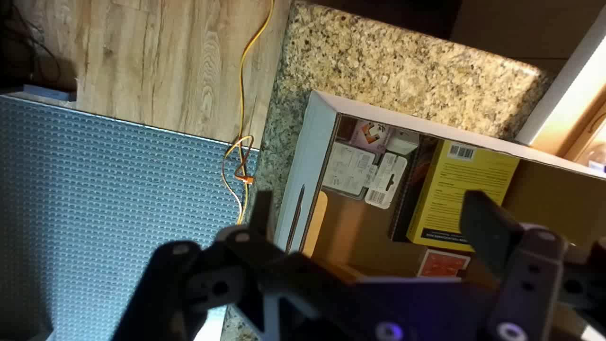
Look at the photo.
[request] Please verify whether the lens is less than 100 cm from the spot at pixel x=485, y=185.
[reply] yes
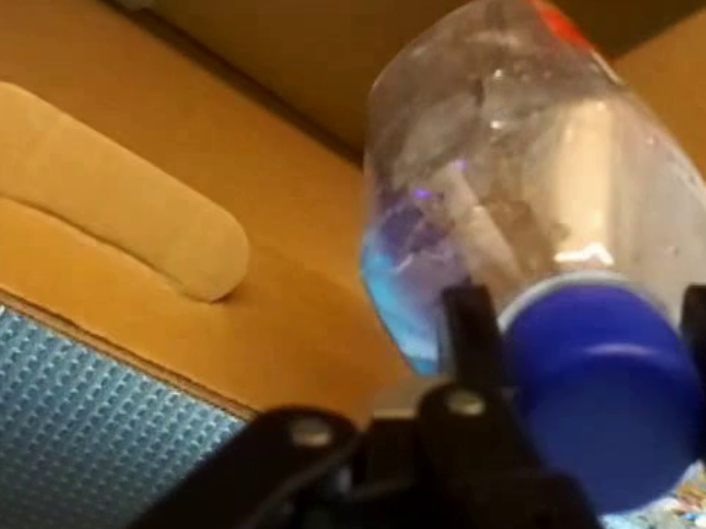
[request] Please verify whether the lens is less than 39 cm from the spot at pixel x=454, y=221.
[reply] yes
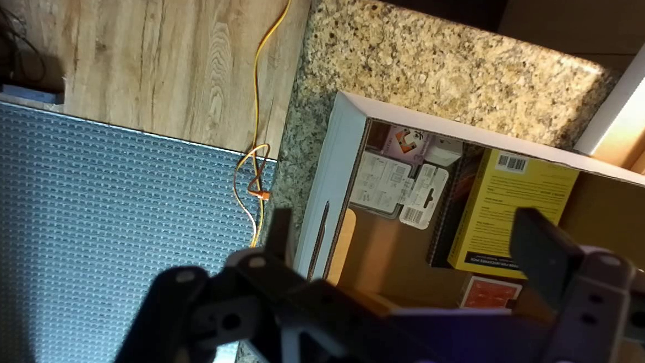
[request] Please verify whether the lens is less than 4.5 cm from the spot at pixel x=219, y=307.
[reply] no
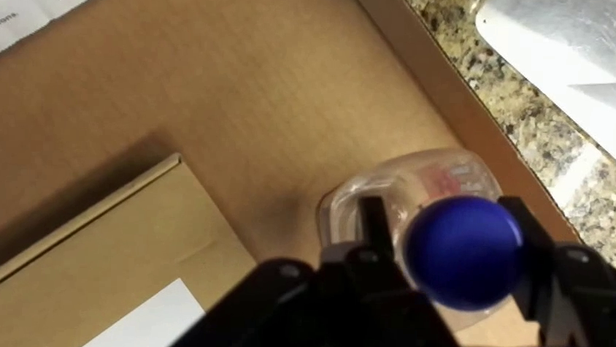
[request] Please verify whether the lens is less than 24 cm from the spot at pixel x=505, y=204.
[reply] yes
